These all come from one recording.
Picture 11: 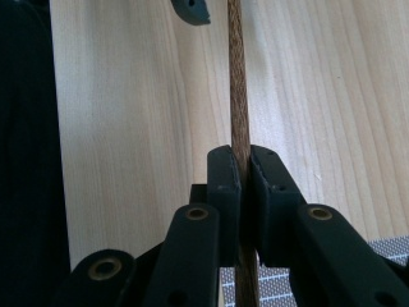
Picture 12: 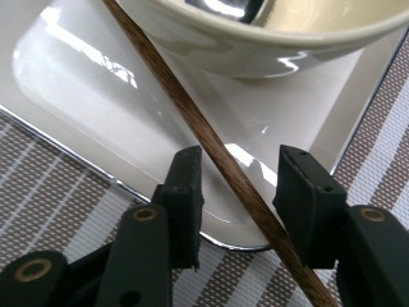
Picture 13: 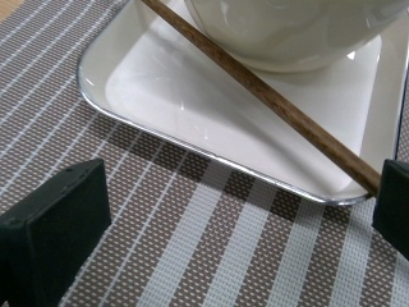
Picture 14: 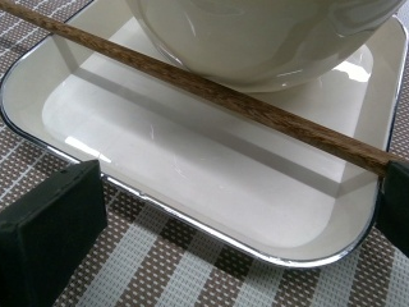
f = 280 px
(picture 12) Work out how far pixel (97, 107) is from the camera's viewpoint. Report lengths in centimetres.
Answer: 12.2 centimetres
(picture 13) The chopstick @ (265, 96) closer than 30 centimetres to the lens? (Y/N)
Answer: Y
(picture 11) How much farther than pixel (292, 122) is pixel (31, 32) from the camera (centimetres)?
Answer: 4.9 centimetres
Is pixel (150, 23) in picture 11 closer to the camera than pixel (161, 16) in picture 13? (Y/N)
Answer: N
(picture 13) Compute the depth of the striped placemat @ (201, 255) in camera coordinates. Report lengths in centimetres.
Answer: 11.3 centimetres
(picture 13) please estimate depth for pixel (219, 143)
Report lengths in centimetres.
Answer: 13.4 centimetres
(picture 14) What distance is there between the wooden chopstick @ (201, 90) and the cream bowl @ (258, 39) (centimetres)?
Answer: 3.3 centimetres
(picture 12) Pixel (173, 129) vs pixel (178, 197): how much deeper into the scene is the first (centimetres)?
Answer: 5.2 centimetres
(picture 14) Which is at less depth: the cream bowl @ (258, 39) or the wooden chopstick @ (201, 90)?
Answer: the cream bowl
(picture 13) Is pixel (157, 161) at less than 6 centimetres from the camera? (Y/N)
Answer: N
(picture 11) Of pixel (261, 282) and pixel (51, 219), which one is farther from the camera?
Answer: pixel (51, 219)
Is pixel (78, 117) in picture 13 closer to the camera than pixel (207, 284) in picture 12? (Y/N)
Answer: N
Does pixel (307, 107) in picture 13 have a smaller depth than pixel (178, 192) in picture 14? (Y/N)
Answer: N
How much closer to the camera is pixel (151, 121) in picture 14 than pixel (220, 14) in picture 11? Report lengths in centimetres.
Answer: 8.3 centimetres
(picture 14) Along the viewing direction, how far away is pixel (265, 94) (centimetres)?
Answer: 13.1 centimetres
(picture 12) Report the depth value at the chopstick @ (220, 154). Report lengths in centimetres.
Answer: 9.7 centimetres
